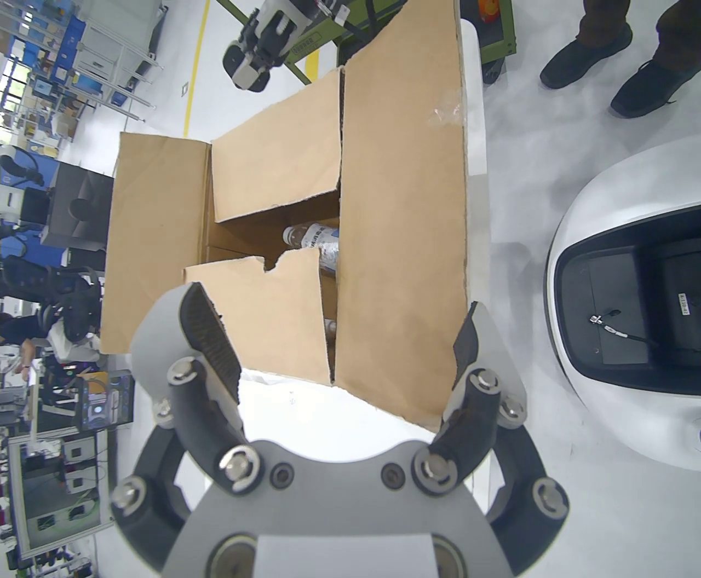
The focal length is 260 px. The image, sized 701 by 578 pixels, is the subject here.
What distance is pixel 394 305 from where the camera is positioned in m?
0.172

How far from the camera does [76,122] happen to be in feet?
14.875

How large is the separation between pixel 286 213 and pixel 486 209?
12.49 inches

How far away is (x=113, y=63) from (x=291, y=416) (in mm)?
4398

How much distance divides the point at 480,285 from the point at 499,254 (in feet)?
2.044

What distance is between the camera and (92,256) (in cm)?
282.3

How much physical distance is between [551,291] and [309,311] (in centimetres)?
55.9

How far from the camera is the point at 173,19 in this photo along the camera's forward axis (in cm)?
284.2

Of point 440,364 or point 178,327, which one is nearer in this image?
point 178,327

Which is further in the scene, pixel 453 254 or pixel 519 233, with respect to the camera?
pixel 519 233

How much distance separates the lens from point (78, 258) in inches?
107.19

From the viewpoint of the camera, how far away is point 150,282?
1.140 ft

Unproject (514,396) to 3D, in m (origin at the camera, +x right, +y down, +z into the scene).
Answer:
(0.057, 0.034, 0.084)

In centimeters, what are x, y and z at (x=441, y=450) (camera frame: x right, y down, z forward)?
(2.4, 3.8, 6.1)

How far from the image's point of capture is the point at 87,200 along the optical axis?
267.0 cm

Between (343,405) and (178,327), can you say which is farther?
(343,405)

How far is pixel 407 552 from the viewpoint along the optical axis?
0.046 m
